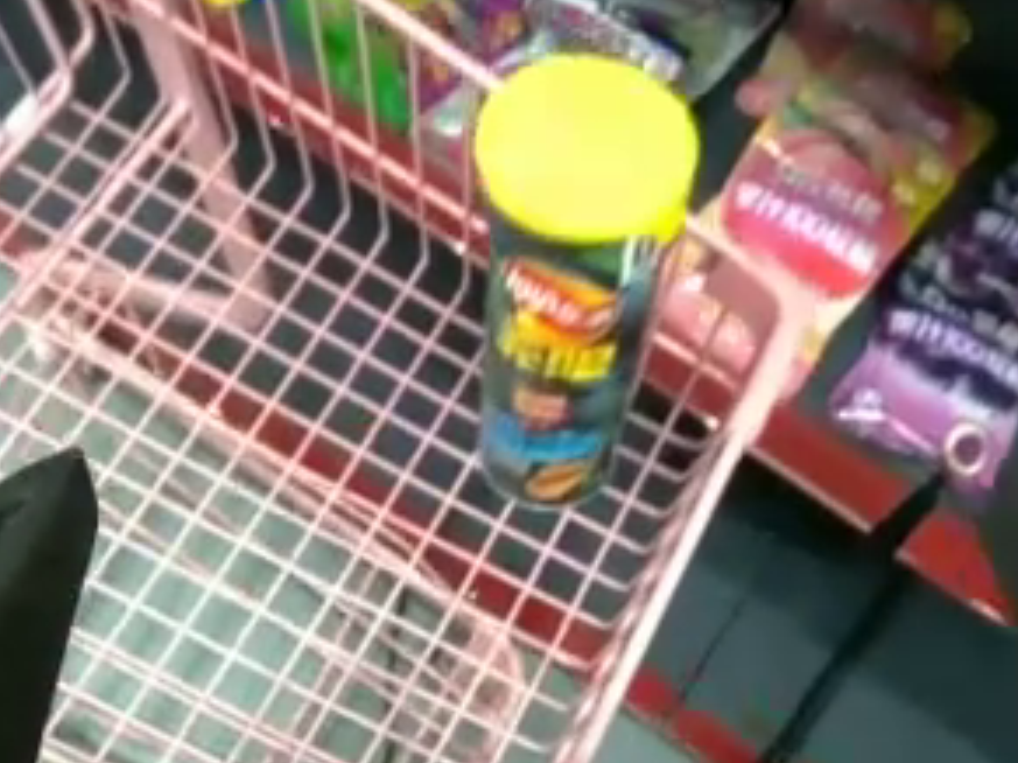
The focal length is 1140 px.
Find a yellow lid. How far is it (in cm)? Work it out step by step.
Pixel: (589, 145)
Edges: (474, 148), (697, 148)
Size in pixels = 697 - 474 = 223 px
Real size ≈ 7.0 cm
Distance from the camera = focal length × real size / size in pixels = 1140 × 7.0 / 223 = 35.8 cm
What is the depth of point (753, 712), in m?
1.02
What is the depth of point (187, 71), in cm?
59.3
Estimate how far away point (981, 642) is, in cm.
106.1
